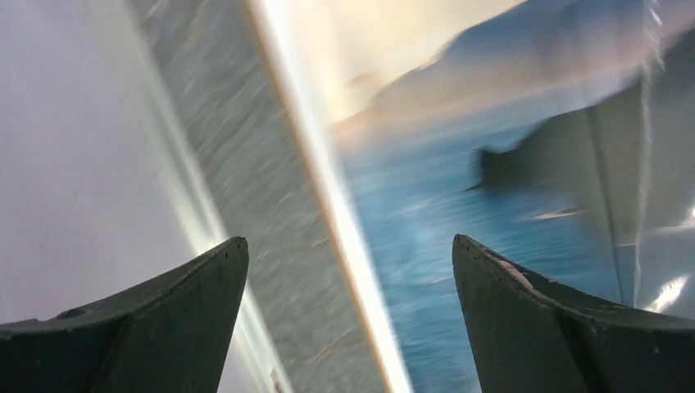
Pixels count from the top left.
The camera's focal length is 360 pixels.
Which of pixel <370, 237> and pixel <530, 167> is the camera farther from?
pixel <370, 237>

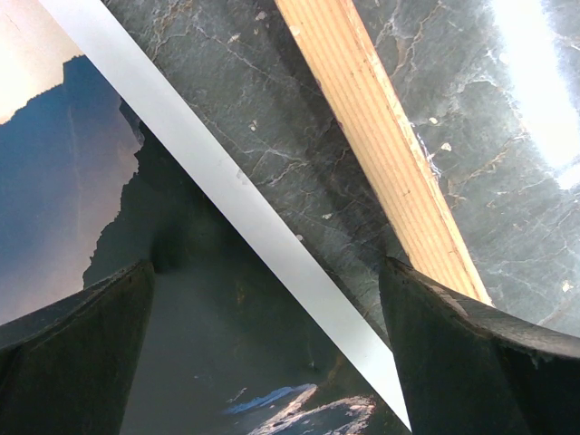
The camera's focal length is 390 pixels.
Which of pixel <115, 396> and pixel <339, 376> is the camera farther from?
pixel <339, 376>

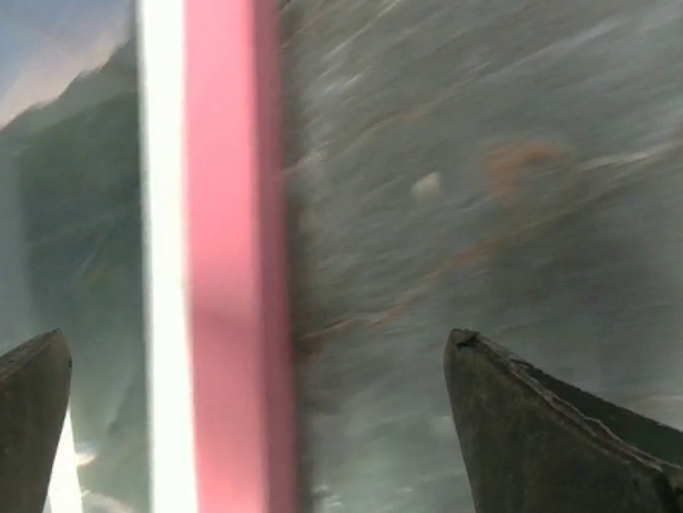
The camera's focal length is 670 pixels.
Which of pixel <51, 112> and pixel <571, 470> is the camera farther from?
pixel <51, 112>

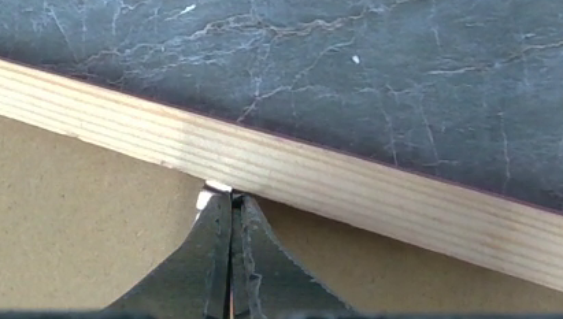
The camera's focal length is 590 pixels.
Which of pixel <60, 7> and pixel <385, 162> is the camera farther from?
pixel <60, 7>

